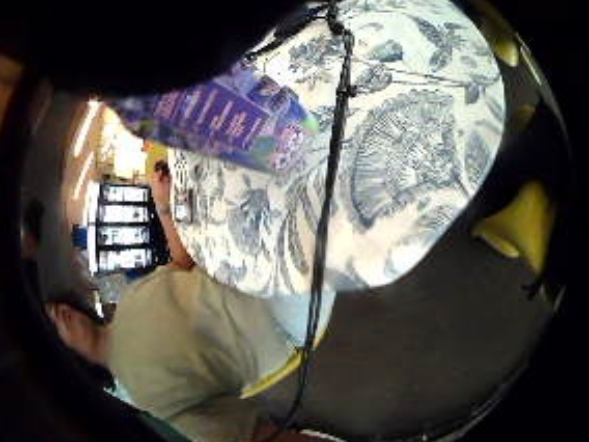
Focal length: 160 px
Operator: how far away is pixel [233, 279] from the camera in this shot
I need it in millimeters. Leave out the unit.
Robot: 226
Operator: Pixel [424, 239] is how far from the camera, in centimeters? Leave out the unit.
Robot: 9.5
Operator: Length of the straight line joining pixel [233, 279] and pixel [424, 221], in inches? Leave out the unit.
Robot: 9.7
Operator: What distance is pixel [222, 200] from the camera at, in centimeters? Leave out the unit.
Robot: 23.7
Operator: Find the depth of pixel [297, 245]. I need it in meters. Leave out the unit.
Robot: 0.156
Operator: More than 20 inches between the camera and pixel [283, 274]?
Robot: no
